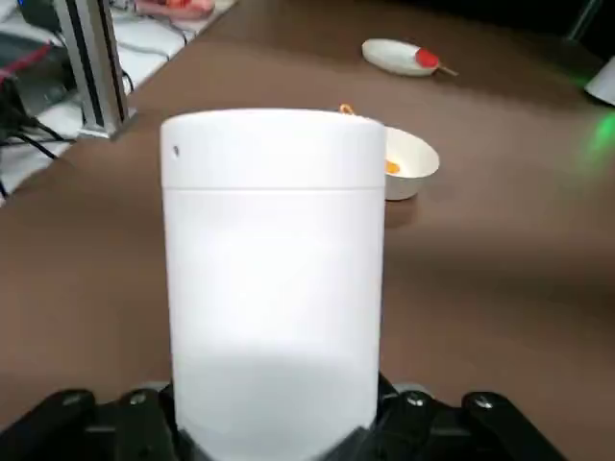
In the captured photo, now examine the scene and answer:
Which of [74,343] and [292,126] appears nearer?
[292,126]

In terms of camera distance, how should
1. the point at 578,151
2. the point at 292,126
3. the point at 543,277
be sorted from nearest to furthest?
the point at 292,126 → the point at 543,277 → the point at 578,151

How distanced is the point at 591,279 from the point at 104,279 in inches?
19.95

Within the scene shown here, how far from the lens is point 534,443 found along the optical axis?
0.085m

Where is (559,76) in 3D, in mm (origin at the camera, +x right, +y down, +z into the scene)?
(680, -433, 1002)

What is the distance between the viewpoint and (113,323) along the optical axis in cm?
29.3

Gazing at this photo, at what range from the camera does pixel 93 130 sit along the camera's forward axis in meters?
0.472

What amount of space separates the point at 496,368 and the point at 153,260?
1.047ft

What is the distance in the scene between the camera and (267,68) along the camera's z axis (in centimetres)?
72.5

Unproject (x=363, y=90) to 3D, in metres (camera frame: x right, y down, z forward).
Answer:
(0.105, -0.279, 0.715)

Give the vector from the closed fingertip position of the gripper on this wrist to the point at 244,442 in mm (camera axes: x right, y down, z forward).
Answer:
(-7, -2, -70)

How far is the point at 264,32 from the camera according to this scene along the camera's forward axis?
0.888 meters

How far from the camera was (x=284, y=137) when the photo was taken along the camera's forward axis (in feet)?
0.236

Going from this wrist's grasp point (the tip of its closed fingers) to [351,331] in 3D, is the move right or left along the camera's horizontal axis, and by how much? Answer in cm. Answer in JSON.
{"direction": "right", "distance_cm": 1.8}

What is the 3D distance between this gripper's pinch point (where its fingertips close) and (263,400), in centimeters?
7.4

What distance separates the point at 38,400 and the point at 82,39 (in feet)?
1.200

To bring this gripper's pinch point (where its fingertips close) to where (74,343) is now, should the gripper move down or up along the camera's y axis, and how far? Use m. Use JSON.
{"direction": "down", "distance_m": 0.030}

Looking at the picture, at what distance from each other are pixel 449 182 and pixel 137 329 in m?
0.429

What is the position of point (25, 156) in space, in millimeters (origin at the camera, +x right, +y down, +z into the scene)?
(-324, -91, 422)

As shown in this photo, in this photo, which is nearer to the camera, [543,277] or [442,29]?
[543,277]

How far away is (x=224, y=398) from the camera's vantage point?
8.5cm

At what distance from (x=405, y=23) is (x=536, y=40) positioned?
1.652ft

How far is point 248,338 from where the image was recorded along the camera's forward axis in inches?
3.17

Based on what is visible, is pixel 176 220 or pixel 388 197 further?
pixel 388 197

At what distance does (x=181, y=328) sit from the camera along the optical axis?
0.293ft

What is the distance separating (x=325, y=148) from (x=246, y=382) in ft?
0.176

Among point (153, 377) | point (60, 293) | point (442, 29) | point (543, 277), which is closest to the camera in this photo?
point (153, 377)
